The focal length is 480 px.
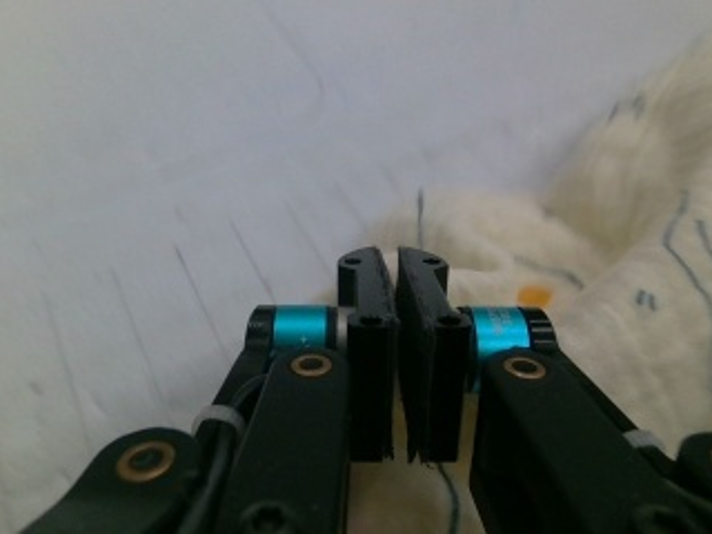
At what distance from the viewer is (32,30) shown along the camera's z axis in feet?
0.656

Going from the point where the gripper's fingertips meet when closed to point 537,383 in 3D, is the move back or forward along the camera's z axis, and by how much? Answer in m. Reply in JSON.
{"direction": "back", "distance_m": 0.047}

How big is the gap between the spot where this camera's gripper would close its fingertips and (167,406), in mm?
64

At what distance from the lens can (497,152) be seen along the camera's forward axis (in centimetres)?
19.3

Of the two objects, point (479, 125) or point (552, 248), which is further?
point (479, 125)

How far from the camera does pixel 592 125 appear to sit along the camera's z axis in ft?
0.679

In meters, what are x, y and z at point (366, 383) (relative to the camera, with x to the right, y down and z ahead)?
(0.002, 0.020, 0.081)

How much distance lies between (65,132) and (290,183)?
85mm

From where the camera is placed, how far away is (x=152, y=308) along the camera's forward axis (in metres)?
0.140

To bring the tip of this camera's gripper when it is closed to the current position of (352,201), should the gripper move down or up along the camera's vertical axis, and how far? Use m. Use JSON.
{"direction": "up", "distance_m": 0.031}

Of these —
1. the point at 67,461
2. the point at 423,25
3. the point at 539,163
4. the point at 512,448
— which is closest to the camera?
the point at 512,448

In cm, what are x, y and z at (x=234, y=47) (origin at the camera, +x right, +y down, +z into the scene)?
(-5.3, -9.6, 20.9)

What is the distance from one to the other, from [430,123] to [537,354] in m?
0.143

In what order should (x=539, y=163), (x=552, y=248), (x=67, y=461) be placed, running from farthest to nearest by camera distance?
1. (x=539, y=163)
2. (x=552, y=248)
3. (x=67, y=461)

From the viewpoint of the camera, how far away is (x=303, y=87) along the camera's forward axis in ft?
0.656

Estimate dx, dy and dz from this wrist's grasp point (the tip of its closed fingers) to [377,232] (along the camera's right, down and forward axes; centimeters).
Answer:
(0.1, -1.9, 5.1)

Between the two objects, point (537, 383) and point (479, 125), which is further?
point (479, 125)

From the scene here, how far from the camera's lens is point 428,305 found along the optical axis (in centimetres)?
8.6

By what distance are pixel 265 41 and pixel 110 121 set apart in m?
0.079

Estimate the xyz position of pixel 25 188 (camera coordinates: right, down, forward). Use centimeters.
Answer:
(-11.0, -2.6, 15.7)

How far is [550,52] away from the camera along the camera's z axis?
0.235 m

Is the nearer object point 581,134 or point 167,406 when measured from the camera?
point 167,406

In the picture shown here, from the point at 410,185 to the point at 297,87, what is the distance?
0.218 ft

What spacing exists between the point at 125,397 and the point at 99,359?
0.046ft

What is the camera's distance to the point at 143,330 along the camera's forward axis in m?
0.136

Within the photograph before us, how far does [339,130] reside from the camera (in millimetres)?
189
